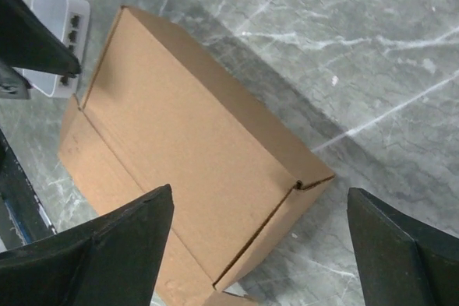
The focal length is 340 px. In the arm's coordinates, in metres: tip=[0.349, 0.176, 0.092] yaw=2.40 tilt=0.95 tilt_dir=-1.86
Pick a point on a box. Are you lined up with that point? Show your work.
Box: at (167, 123)
Spot straight below the gripper: (296, 185)
Error right in the picture ≈ -0.091 m
Error up in the picture ≈ 0.034 m
Picture right, in the arm's axes = (cos(yaw), sin(yaw)) = (cos(2.40), sin(2.40)) = (-0.737, 0.675)
Picture up, in the arm's axes = (-sin(yaw), cos(yaw)) = (-0.675, -0.737)
Move = error right × picture right + error up × picture up = -0.091 × (-0.737, 0.675) + 0.034 × (-0.675, -0.737) = (0.044, -0.086) m
Target = tip + move = (0.349, 0.176) + (0.044, -0.086) = (0.393, 0.090) m
Distance to move = √(0.044² + (-0.086)²) = 0.097 m
Lined up (within 0.02 m)? 0.097 ≥ 0.02, so no
